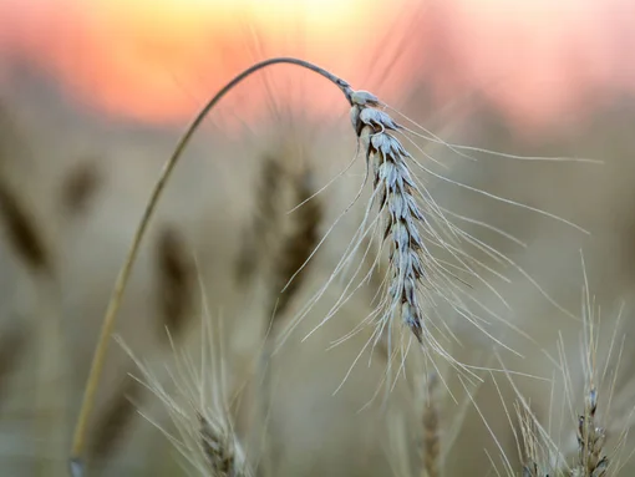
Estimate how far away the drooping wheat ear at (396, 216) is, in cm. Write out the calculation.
Edge pixels: (367, 92), (421, 340)
Real span ≈ 7.7 cm
Apparent span = √((421 - 367)² + (340 - 92)²) = 254 px
Focal length ≈ 1530 px
Distance = focal length · real span / apparent span = 1530 · 7.7 / 254 = 46.4 cm
